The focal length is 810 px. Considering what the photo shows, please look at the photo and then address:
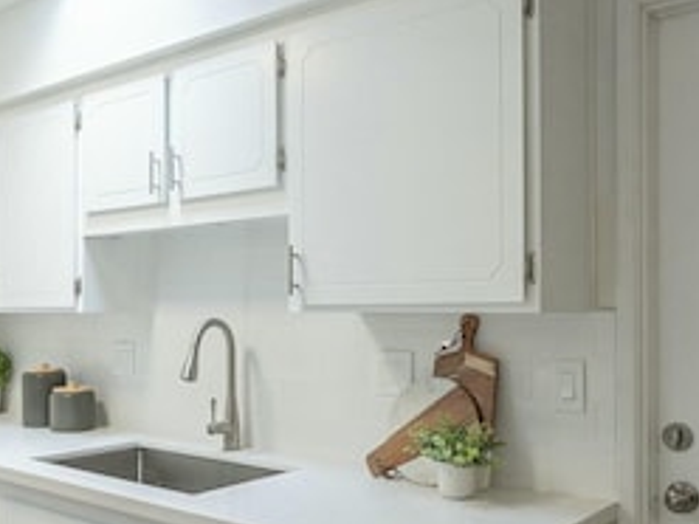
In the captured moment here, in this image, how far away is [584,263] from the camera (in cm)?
184

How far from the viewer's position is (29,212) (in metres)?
2.88

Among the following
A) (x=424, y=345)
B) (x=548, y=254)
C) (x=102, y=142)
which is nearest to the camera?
(x=548, y=254)

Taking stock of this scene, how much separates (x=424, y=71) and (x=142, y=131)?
3.32ft

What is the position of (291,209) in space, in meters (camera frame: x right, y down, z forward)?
(-0.15, -0.13, 2.08)

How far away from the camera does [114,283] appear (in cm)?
278

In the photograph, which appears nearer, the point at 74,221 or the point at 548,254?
the point at 548,254

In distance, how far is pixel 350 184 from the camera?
1.96 metres

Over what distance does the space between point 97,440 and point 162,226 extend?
0.84 meters

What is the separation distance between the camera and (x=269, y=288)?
2.50 metres

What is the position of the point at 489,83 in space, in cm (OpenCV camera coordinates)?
(29, -37, 174)

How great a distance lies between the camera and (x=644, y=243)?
6.04ft

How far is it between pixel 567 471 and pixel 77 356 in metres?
2.01

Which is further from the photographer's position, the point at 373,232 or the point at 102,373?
the point at 102,373

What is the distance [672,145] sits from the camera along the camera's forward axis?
6.16ft

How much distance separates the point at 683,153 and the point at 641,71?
21 cm

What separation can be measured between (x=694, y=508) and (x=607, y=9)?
44.9 inches

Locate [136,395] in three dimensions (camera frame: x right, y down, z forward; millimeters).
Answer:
(-773, 492, 2903)

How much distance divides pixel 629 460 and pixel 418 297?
596 mm

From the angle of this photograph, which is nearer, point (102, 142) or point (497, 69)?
point (497, 69)

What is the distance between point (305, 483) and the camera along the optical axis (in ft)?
6.76

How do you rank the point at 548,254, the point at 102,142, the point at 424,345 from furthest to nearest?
1. the point at 102,142
2. the point at 424,345
3. the point at 548,254

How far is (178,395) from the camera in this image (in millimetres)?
2753
